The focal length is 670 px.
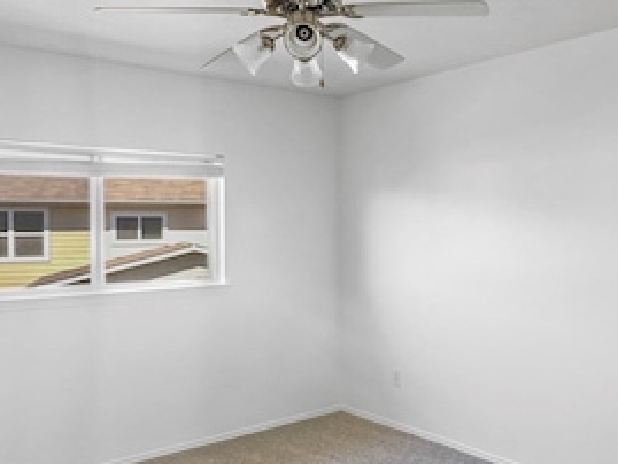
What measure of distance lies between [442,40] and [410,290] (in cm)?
169

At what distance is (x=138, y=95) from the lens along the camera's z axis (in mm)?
4450

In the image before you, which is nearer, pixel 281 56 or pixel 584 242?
pixel 584 242

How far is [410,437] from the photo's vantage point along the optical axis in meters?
4.45

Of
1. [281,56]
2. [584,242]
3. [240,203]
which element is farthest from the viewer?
[240,203]

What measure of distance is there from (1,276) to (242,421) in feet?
5.66

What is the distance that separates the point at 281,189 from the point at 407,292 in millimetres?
1174

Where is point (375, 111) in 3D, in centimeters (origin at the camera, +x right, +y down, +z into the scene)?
(51, -82, 494)

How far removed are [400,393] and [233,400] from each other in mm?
1179

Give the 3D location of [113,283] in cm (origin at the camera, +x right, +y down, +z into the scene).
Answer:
(-119, 36, 451)

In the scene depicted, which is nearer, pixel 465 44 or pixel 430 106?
pixel 465 44

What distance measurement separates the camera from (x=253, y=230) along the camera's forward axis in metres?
4.87

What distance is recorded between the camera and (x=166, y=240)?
15.6ft

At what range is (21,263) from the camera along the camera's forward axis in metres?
4.26

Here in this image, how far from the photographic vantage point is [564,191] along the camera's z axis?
3537 mm

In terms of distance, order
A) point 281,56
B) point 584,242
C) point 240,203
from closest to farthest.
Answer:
point 584,242
point 281,56
point 240,203

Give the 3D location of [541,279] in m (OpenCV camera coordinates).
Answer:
(1.32, 0.26, 3.65)

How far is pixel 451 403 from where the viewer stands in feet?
13.9

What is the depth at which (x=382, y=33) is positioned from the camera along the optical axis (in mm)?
3533

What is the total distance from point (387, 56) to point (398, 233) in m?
2.18

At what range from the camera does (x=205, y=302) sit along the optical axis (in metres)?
4.66

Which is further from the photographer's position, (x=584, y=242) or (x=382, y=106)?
(x=382, y=106)

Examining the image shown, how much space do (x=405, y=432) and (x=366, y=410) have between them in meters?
0.51
